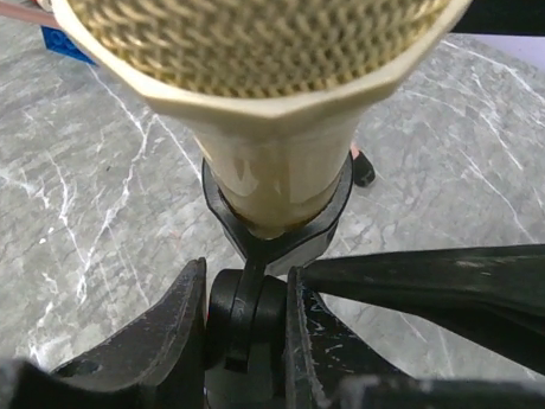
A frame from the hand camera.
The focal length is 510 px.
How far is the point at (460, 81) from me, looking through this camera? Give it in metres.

Roughly 0.553 m from the viewpoint.

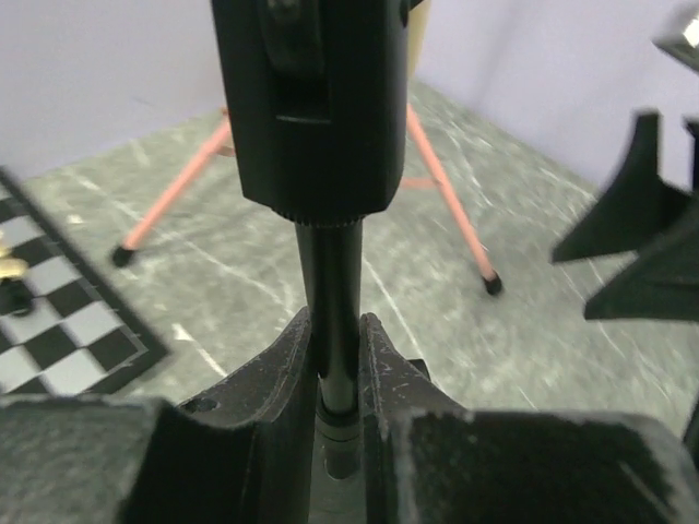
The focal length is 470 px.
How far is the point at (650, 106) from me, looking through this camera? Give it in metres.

Roughly 0.649 m from the viewpoint.

